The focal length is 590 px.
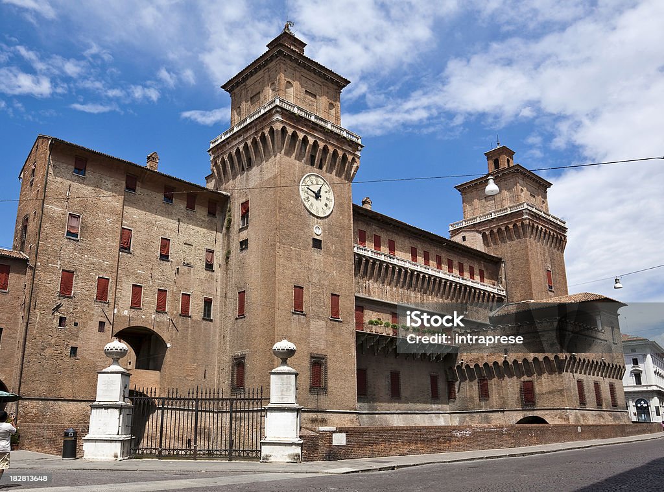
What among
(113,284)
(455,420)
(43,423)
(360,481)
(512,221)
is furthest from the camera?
(512,221)

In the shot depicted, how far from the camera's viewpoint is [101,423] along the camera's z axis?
21.1m

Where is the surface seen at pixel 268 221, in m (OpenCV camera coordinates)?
(-3.90, -1.50, 36.56)

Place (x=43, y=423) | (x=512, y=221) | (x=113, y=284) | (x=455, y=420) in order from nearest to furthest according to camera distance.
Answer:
1. (x=43, y=423)
2. (x=113, y=284)
3. (x=455, y=420)
4. (x=512, y=221)

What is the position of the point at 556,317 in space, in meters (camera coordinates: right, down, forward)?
(18.26, 5.77, 48.16)

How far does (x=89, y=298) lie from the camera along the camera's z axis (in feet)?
105

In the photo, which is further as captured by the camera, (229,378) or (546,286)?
(546,286)

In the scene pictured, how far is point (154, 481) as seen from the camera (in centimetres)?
1493

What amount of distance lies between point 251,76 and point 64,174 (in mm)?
15284

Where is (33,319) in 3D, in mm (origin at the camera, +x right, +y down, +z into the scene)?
(-14897, 3672, 29562)

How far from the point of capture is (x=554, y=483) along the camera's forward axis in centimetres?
1394

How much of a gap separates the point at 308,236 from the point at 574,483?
2540 centimetres

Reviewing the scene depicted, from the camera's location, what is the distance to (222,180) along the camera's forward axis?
42.0 metres

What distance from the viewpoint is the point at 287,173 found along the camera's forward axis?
37.4 m

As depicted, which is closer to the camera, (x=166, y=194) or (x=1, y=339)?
(x=1, y=339)

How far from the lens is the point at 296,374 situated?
21.7m

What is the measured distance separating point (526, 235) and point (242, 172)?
1134 inches

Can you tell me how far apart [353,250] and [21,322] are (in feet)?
67.2

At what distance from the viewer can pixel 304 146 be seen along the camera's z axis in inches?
1526

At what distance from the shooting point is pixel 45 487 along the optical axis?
13156 millimetres

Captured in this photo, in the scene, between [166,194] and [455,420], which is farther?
[455,420]

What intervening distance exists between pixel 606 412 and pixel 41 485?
48.9 m

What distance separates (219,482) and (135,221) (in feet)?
76.7
